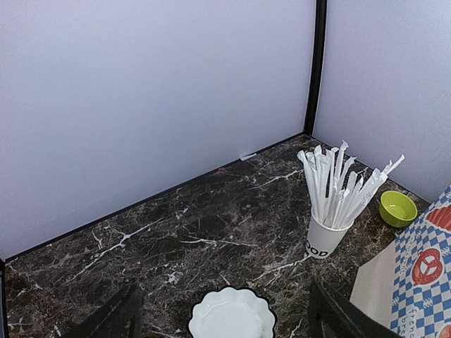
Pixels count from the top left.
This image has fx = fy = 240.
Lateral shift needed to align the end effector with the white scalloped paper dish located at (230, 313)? 1.6 centimeters right
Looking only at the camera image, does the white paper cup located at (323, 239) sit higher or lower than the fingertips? higher
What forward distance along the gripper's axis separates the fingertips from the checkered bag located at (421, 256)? 10.9 centimeters
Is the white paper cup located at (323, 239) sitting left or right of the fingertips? right
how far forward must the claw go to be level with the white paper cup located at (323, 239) 26.5 centimeters
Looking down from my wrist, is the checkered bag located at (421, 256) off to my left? no
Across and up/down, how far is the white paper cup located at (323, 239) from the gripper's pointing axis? 19.1 centimeters right and 20.1 centimeters down
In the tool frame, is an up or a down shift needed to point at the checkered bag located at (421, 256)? down
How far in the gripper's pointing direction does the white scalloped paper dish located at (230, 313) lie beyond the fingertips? 17.2 centimeters
